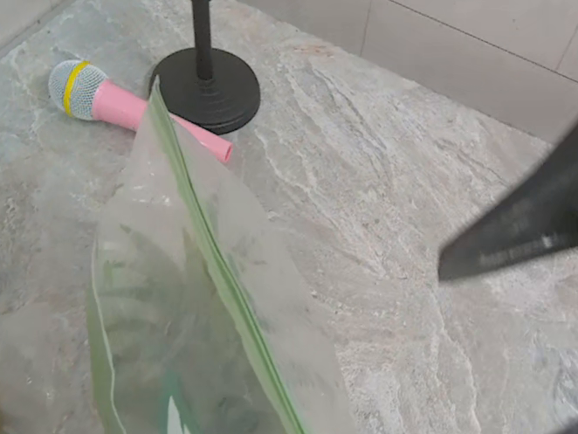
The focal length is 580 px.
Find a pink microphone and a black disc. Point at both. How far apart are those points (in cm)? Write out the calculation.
Pink microphone: at (79, 88), depth ≈ 54.1 cm
Black disc: at (214, 103), depth ≈ 59.6 cm
Difference in the image plane ≈ 10.9 cm
Depth difference = 59.6 - 54.1 = 5.5 cm
Total distance = √(difference in the image plane² + depth difference²) = √(10.9² + 5.5²) = 12.2 cm
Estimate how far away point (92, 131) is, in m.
0.568
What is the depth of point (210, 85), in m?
0.607
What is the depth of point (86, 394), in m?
0.438
